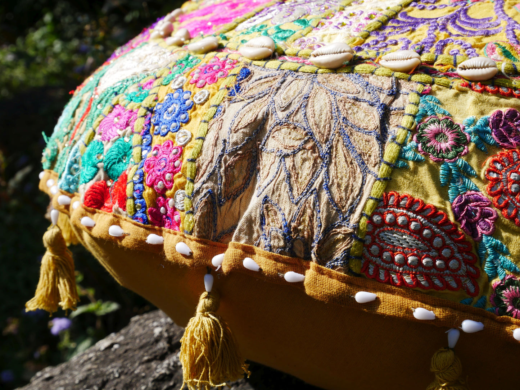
Figure out whether the gold tassel at [55, 275] or the white cowrie shell at [331, 55] is nearer the camera. -> the white cowrie shell
How much distance separates the camera from the spot at [366, 291]? -> 25.5 centimeters
what is distance between the gold tassel at [55, 275] and the white cowrie shell at [331, 55] -> 18.8 centimeters
Estimate the true distance between the spot at [214, 169] and the spot at [366, 291]. -> 8.0 centimeters
